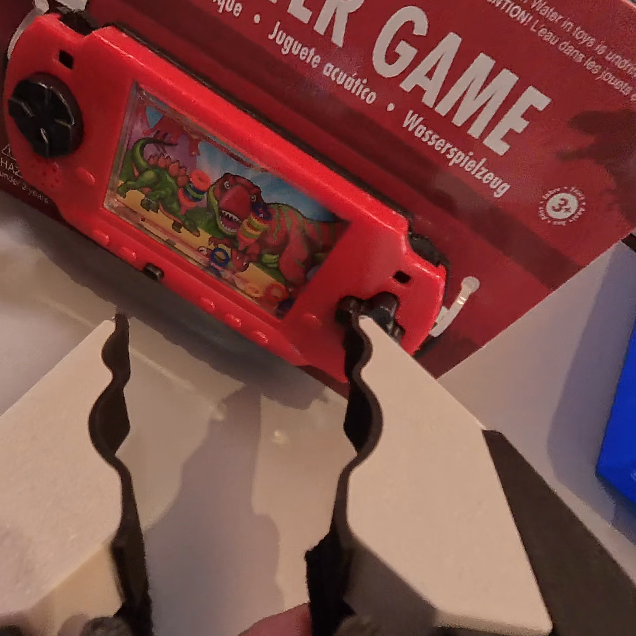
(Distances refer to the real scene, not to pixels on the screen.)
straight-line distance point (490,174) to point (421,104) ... 2.5 cm
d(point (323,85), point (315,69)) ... 0.4 cm
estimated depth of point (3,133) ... 16.3 cm
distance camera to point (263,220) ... 14.7 cm
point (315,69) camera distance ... 13.8 cm
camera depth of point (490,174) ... 14.0 cm
